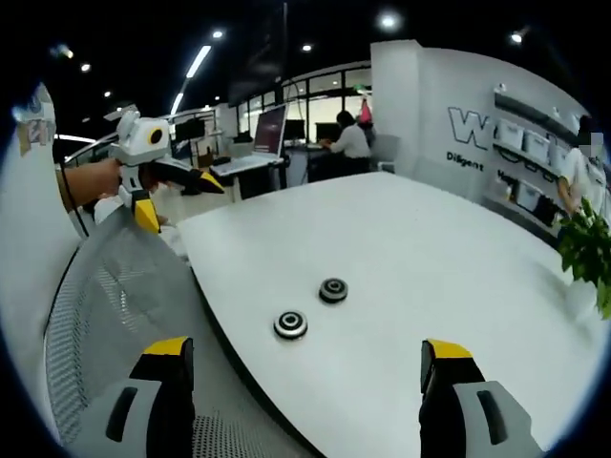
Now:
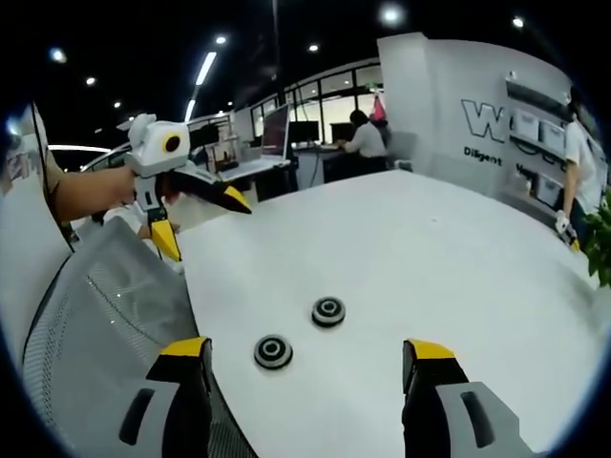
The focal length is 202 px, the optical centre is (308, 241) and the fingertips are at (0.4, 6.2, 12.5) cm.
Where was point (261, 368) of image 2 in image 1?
[280, 339]
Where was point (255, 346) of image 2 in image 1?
[275, 318]
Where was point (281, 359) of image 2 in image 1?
[299, 330]
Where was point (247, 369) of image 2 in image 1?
[267, 339]
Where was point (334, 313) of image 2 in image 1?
[339, 291]
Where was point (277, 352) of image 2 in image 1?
[295, 323]
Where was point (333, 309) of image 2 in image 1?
[338, 288]
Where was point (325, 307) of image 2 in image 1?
[331, 286]
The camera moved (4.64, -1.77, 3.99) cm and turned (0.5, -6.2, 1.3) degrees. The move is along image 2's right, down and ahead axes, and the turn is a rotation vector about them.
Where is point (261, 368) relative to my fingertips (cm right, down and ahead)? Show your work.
Same point in image 1: (280, 339)
Lens distortion: too large to triangulate
Depth by eye ≈ 19.4 cm
Right of the camera ≈ -5.4 cm
Down from the camera ≈ 14.5 cm
Offset = (right, down, depth) - fingertips = (-5.4, 14.5, 19.4) - (0.4, 6.2, 12.5) = (-5.8, 8.3, 6.9) cm
Between the fingers? no
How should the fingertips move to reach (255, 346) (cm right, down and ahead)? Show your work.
Same point in image 1: (275, 318)
Lens distortion: too large to triangulate
Depth by eye ≈ 20.2 cm
Right of the camera ≈ -6.0 cm
Down from the camera ≈ 11.9 cm
Offset = (right, down, depth) - fingertips = (-6.0, 11.9, 20.2) - (0.4, 6.2, 12.5) = (-6.4, 5.7, 7.7) cm
Between the fingers? no
